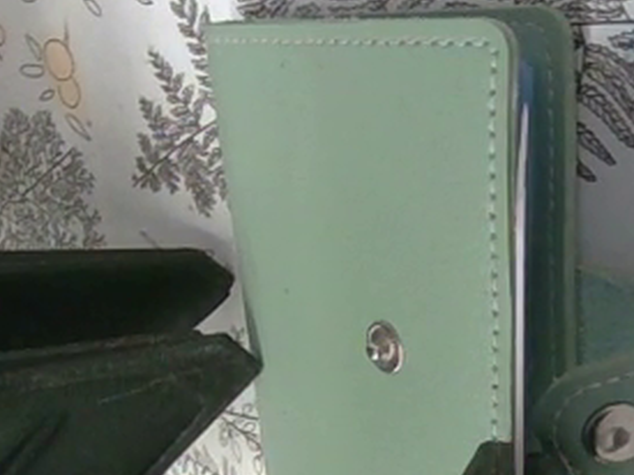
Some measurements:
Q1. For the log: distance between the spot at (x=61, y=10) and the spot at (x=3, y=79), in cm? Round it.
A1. About 3 centimetres

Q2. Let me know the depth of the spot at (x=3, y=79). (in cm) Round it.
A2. About 28 centimetres

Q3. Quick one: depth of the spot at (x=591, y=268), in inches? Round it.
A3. About 6 inches

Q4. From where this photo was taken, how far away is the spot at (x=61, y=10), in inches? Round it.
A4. About 10 inches

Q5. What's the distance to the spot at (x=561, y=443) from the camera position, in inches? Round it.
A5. About 5 inches

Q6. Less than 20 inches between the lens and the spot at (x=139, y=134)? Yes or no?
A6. Yes

